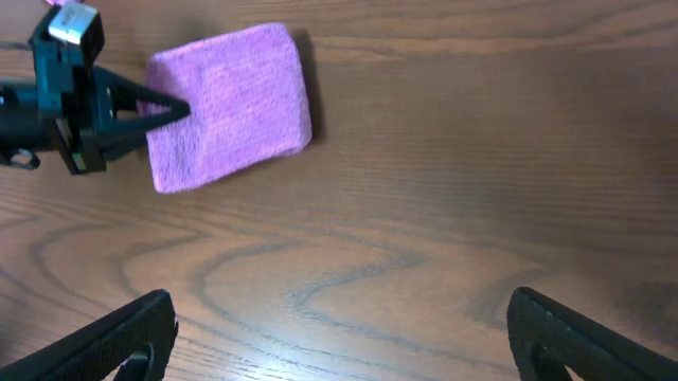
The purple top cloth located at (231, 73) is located 28.1 cm from the end effector's fingertips.
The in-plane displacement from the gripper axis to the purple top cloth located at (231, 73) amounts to 9.9 cm left and 3.7 cm up.
